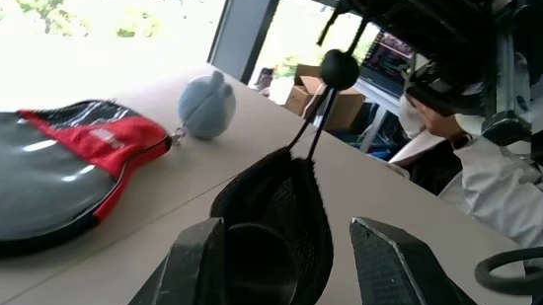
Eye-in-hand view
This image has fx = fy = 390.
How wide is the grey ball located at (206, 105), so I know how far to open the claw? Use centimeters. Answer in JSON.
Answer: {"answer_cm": 7.7}
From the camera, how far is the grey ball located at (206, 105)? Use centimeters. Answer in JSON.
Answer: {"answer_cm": 47.1}
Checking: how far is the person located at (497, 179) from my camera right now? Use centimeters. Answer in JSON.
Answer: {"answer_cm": 73.6}
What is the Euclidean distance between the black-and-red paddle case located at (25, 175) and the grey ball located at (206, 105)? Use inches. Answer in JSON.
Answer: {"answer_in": 8.8}
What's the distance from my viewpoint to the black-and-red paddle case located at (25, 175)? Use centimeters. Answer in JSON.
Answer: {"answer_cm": 32.2}
